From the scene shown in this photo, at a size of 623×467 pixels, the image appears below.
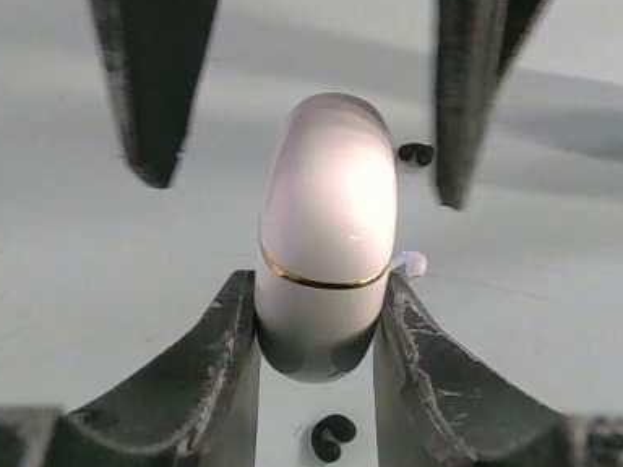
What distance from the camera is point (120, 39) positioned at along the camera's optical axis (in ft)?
0.45

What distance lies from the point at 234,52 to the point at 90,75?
0.404 feet

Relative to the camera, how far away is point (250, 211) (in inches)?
19.71

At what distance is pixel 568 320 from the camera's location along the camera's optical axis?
1.495 ft

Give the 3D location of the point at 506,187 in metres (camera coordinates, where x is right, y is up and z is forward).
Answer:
(0.149, 0.036, 0.526)

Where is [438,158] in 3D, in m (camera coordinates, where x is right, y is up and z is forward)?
(0.023, 0.014, 0.127)

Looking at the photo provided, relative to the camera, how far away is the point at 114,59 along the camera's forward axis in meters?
0.14

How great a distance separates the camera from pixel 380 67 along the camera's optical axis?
606 millimetres

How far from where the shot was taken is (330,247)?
0.11 meters

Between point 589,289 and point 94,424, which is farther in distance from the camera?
point 589,289

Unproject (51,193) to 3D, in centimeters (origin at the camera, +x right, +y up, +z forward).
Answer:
(-18.6, 2.9, 50.3)

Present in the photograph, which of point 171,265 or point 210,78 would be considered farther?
point 210,78

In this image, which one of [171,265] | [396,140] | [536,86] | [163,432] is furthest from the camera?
[536,86]

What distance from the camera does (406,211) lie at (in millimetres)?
507

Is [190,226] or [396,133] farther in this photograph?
[396,133]

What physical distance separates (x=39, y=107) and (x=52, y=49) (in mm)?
73

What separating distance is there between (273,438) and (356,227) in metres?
0.32

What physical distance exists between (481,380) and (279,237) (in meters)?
0.04

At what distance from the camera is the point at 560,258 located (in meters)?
0.49

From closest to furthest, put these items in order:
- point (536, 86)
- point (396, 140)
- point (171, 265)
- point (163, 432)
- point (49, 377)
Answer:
1. point (163, 432)
2. point (49, 377)
3. point (171, 265)
4. point (396, 140)
5. point (536, 86)

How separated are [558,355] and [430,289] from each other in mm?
91

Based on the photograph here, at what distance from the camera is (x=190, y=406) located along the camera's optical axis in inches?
3.19

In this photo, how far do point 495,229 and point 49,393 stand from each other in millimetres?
313
